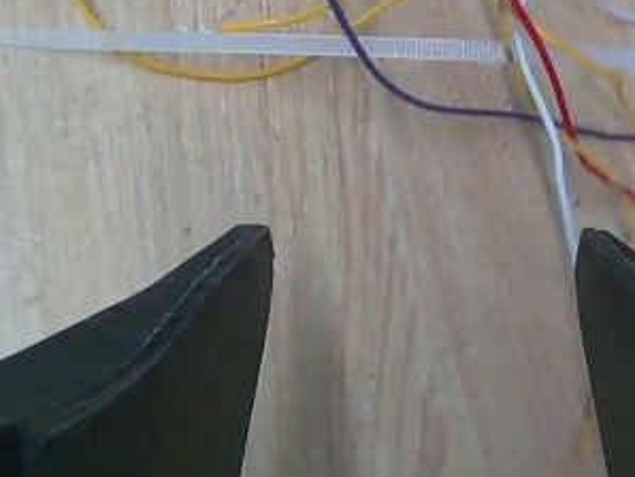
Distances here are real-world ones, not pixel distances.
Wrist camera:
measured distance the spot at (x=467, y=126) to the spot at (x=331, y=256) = 5.2 centimeters
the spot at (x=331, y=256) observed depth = 20.3 centimeters
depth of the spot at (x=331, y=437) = 19.3 centimeters
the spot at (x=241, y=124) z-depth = 20.6 centimeters
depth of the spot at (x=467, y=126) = 21.9 centimeters
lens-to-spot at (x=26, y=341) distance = 18.5 centimeters
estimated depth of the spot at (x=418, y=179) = 21.3 centimeters
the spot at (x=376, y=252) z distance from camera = 20.6 centimeters
